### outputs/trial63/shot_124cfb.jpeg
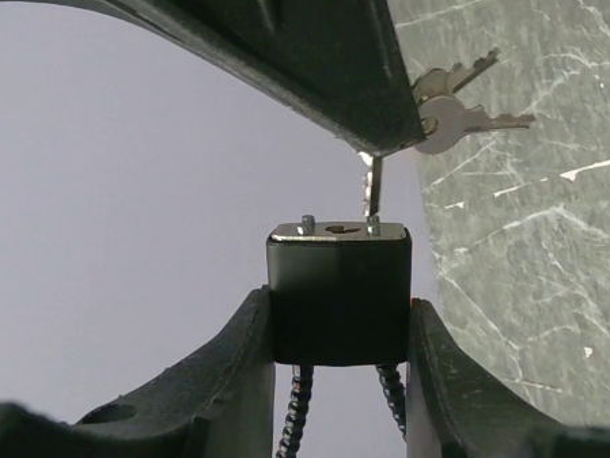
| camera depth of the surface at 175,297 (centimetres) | 71.6 |
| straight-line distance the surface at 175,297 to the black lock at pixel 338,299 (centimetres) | 60.7 |
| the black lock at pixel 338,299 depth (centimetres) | 13.4 |
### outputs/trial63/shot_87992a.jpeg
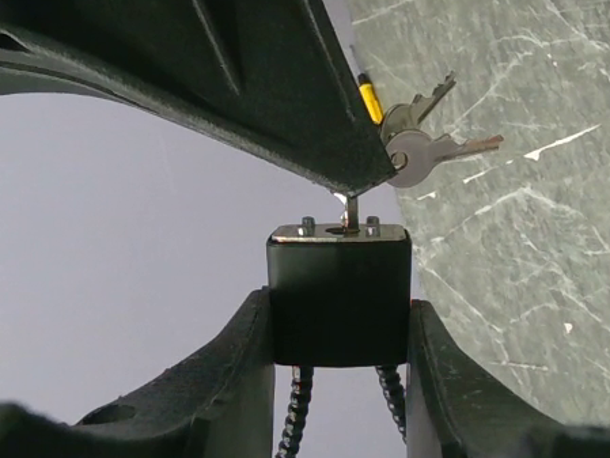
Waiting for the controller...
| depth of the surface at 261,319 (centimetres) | 12.4 |
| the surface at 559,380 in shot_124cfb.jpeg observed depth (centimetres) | 60.2 |
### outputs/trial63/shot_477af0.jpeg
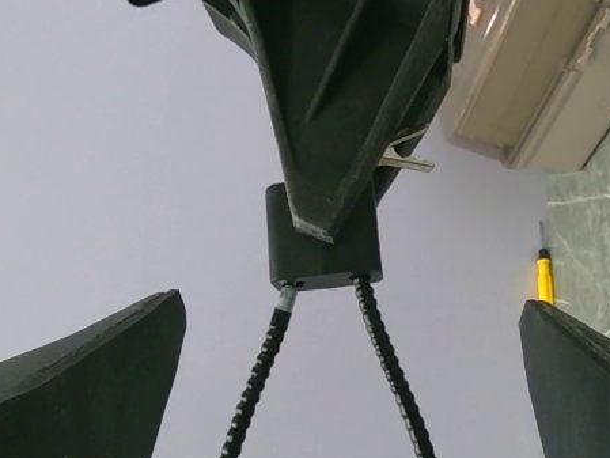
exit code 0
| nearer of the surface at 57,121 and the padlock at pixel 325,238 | padlock at pixel 325,238 |
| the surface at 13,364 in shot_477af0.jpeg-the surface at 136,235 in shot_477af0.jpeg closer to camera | surface at 13,364 in shot_477af0.jpeg |
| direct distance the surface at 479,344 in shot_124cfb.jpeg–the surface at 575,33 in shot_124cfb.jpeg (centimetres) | 39.3 |
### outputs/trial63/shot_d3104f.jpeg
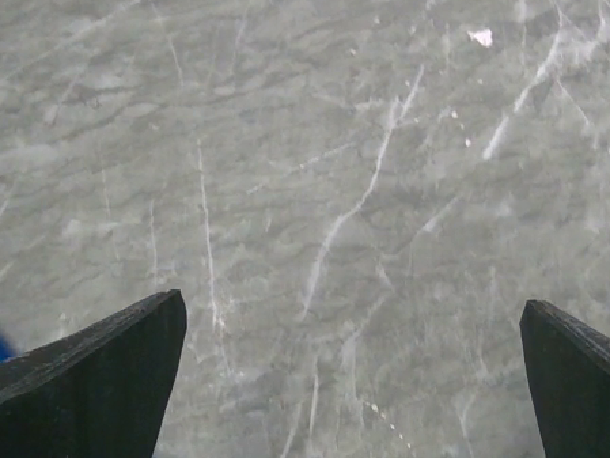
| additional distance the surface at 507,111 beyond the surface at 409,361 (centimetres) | 4.2 |
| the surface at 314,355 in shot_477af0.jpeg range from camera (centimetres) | 77.3 |
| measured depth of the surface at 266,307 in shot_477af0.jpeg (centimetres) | 77.5 |
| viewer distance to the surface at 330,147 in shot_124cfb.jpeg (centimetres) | 79.8 |
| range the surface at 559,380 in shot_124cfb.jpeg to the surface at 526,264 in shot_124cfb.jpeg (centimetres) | 13.2 |
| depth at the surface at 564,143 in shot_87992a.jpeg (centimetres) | 52.6 |
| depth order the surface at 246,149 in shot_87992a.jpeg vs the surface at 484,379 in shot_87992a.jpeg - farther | surface at 246,149 in shot_87992a.jpeg |
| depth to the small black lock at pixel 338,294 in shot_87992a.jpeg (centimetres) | 13.4 |
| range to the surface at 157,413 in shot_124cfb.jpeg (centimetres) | 7.8 |
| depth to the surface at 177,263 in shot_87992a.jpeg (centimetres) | 73.4 |
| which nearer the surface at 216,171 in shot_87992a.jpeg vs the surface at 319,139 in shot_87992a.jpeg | surface at 319,139 in shot_87992a.jpeg |
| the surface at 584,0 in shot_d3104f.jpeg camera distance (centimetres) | 27.9 |
